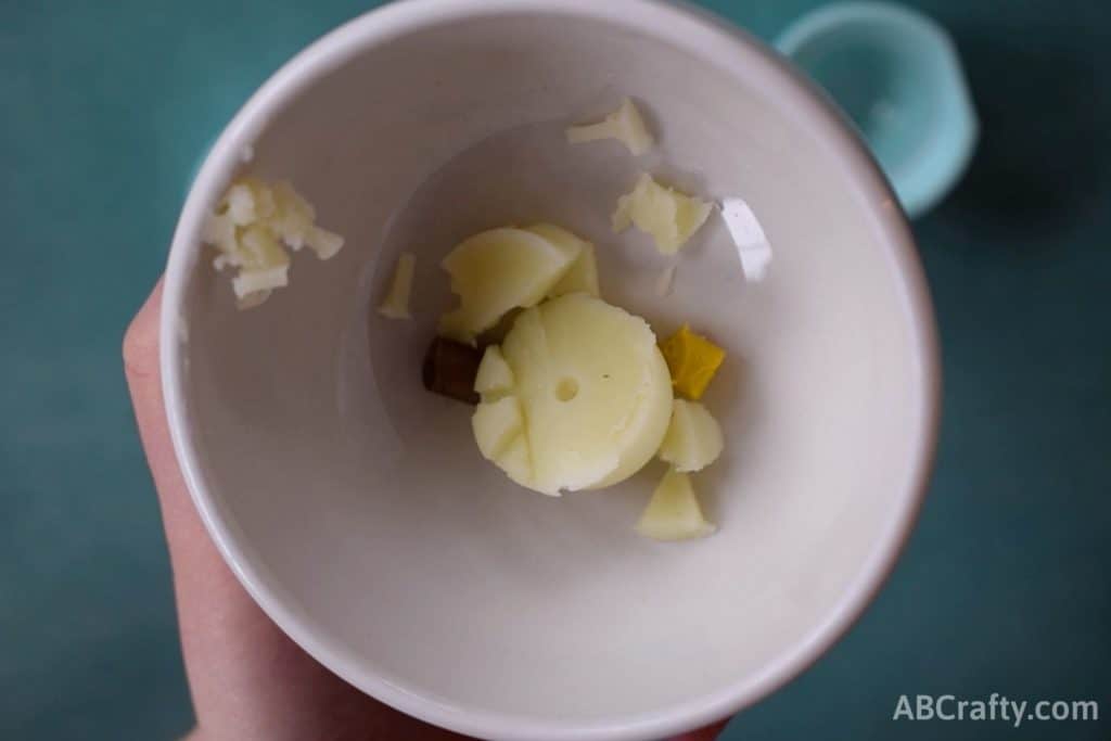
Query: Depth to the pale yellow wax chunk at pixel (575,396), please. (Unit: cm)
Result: around 27.5 cm
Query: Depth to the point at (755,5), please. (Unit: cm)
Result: around 34.5 cm
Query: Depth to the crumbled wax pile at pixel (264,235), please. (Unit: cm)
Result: around 25.3 cm
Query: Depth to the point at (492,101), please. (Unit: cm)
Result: around 26.7 cm
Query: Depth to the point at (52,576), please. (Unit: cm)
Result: around 37.7 cm
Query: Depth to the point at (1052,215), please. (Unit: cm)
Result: around 35.2 cm
